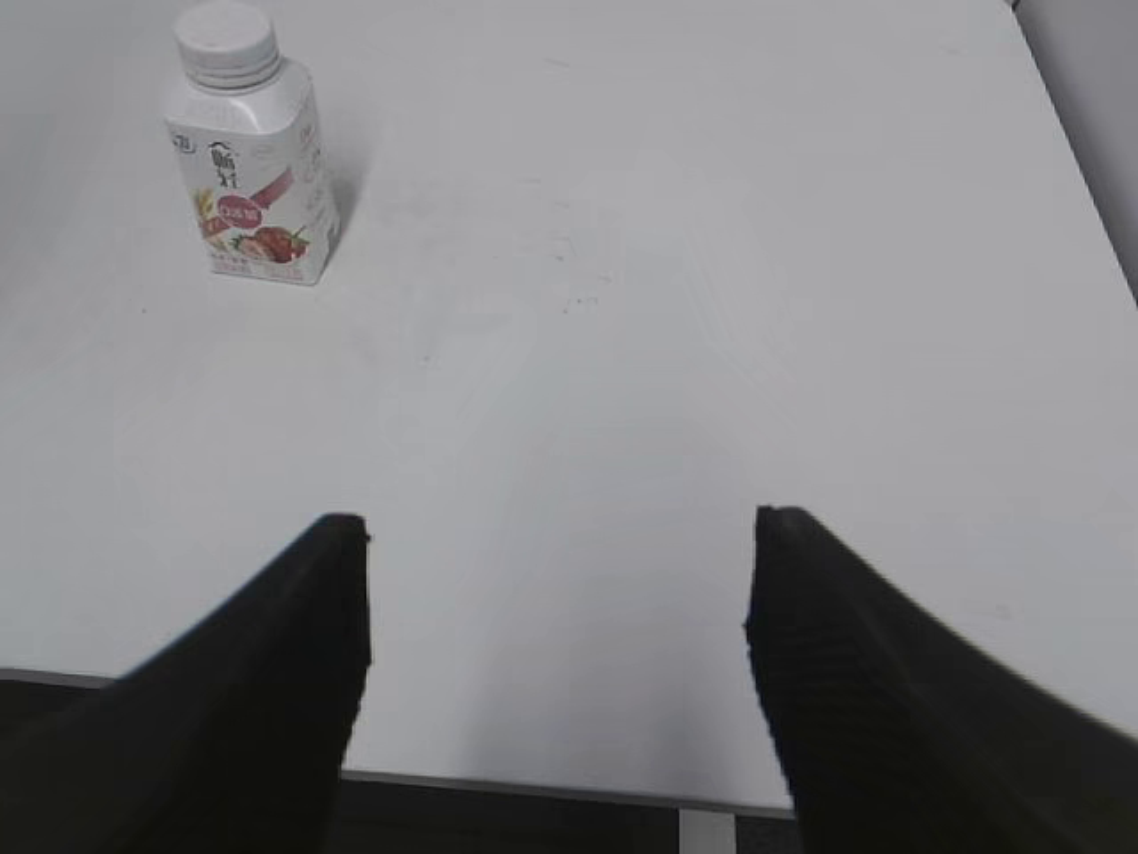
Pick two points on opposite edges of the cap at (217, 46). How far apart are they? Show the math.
True span ≈ 4.0 cm
Edges: (180, 56), (274, 32)
Span in pixels = sqrt((274 - 180)^2 + (56 - 32)^2) = 97 px
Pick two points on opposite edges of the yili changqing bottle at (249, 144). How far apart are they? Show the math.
True span ≈ 6.3 cm
Edges: (176, 159), (319, 131)
Span in pixels = sqrt((319 - 176)^2 + (159 - 131)^2) = 146 px
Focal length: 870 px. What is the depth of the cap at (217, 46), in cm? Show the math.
Depth = focal length * true span / span in pixels = 870 * 4.0 / 97 = 35.9 cm
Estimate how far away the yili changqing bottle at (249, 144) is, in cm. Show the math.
Depth = focal length * true span / span in pixels = 870 * 6.3 / 146 = 37.5 cm
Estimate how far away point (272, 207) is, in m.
0.409
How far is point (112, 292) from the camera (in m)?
0.447
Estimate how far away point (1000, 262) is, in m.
0.505
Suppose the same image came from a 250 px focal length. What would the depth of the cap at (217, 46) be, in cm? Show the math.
Depth = focal length * true span / span in pixels = 250 * 4.0 / 97 = 10.3 cm
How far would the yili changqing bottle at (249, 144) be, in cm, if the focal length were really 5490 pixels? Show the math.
Depth = focal length * true span / span in pixels = 5490 * 6.3 / 146 = 236.9 cm
